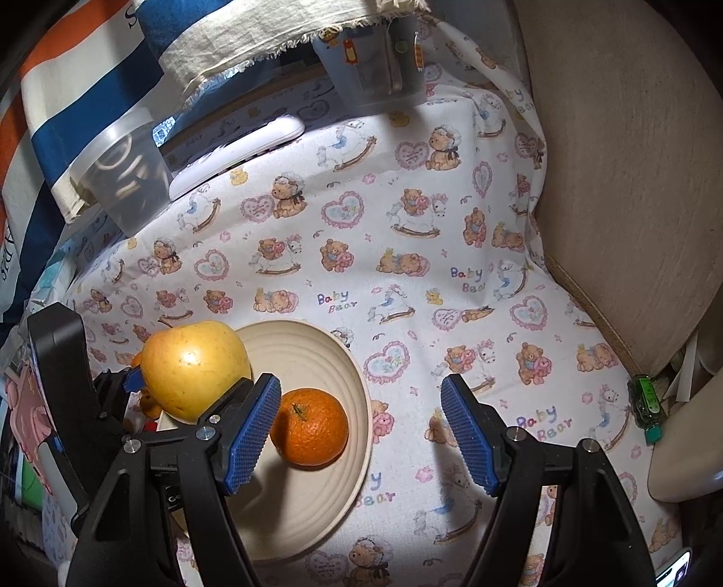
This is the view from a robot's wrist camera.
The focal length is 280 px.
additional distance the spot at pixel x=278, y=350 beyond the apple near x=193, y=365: 7 cm
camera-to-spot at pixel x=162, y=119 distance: 18 cm
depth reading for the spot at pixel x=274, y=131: 17 cm
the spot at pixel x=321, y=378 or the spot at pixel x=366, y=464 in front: the spot at pixel x=366, y=464
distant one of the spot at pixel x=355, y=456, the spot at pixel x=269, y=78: the spot at pixel x=269, y=78
